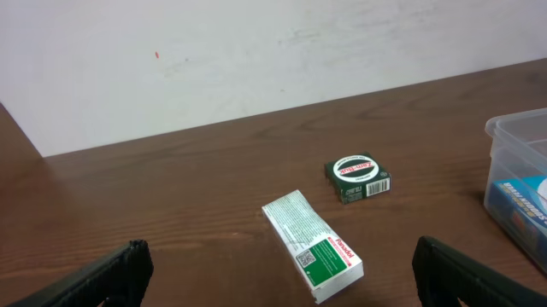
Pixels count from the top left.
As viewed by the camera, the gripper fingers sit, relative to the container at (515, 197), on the left.
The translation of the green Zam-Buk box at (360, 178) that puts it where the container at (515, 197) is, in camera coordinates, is 11.5 cm right, 1.0 cm down and 8.7 cm back.
